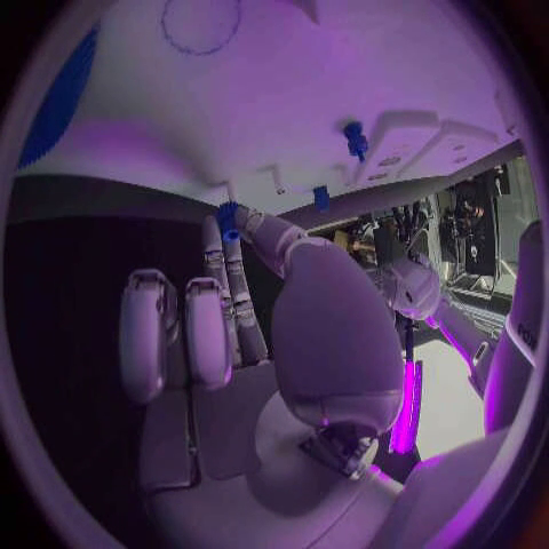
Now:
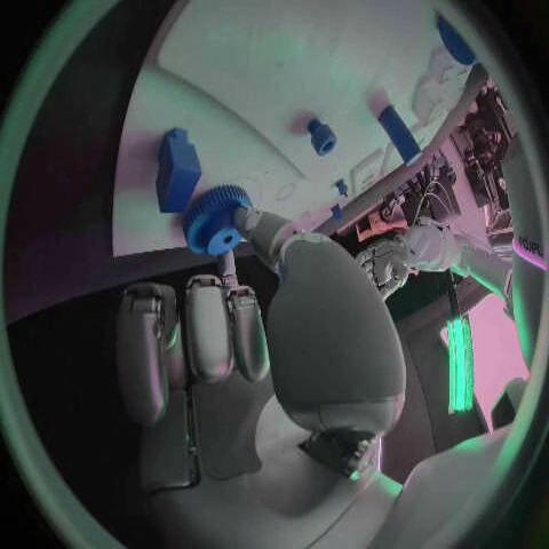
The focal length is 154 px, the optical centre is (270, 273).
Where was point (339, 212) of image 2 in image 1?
[325, 198]
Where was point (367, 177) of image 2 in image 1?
[389, 160]
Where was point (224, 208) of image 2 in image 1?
moved
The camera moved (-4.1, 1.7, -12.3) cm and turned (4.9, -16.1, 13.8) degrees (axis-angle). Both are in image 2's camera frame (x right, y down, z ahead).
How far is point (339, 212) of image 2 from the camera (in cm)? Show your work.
Same point in image 1: (325, 198)
Lens distortion: too large to triangulate
Estimated depth ≈ 28.7 cm
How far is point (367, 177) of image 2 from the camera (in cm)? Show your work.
Same point in image 1: (389, 160)
Lens distortion: too large to triangulate
Estimated depth ≈ 20.6 cm
